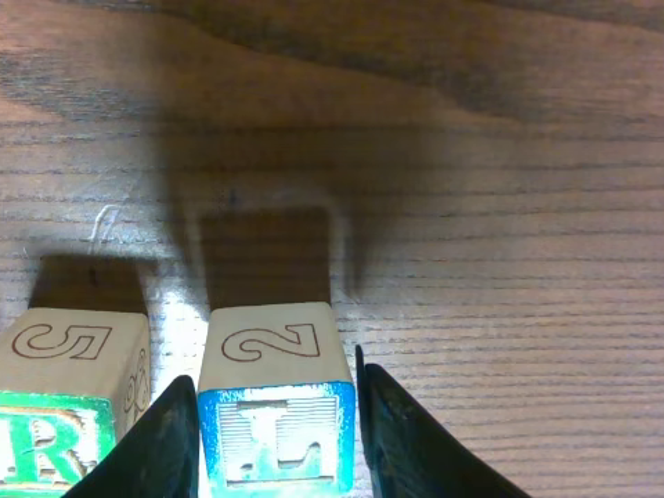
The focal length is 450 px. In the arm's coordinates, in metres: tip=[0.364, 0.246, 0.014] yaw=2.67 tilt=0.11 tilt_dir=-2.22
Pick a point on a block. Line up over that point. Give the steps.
Block: pixel (277, 389)
Going straight down, the gripper lands at: (267, 411)
Gap right in the image ≈ 0.002 m
Gap up in the image ≈ 0.012 m
Image right, in the arm's axes = (cos(yaw), sin(yaw)) = (cos(2.67), sin(2.67)) = (-0.891, 0.454)
Image up, in the arm's axes = (-sin(yaw), cos(yaw)) = (-0.454, -0.891)
Move = gap right * image right + gap up * image up = 0.002 * (-0.891, 0.454) + 0.012 * (-0.454, -0.891) = (-0.007, -0.010) m
New position = tip + move = (0.364, 0.246) + (-0.007, -0.010) = (0.357, 0.236) m
Distance to move = sqrt((-0.007)^2 + (-0.010)^2) = 0.012 m
Lined up to begin with (within 0.02 m)? 0.012 < 0.02, so yes
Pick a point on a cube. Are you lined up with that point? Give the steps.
Cube: pixel (53, 396)
Going straight down, the gripper lands at: (267, 411)
Gap right in the image ≈ -0.039 m
Gap up in the image ≈ 0.011 m
Image right, in the arm's axes = (cos(yaw), sin(yaw)) = (cos(2.67), sin(2.67)) = (-0.891, 0.454)
Image up, in the arm's axes = (-sin(yaw), cos(yaw)) = (-0.454, -0.891)
Move = gap right * image right + gap up * image up = -0.039 * (-0.891, 0.454) + 0.011 * (-0.454, -0.891) = (0.030, -0.028) m
New position = tip + move = (0.364, 0.246) + (0.030, -0.028) = (0.394, 0.218) m
Distance to move = sqrt(0.030^2 + (-0.028)^2) = 0.041 m
Lined up (within 0.02 m)? 0.041 >= 0.02, so no
